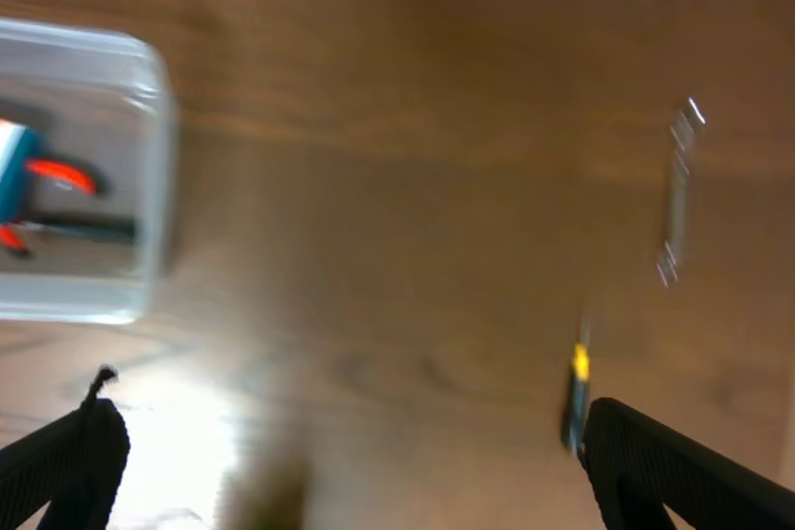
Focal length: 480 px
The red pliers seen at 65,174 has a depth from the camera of 38.4 centimetres.
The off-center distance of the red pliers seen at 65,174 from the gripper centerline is 23.3 centimetres left.
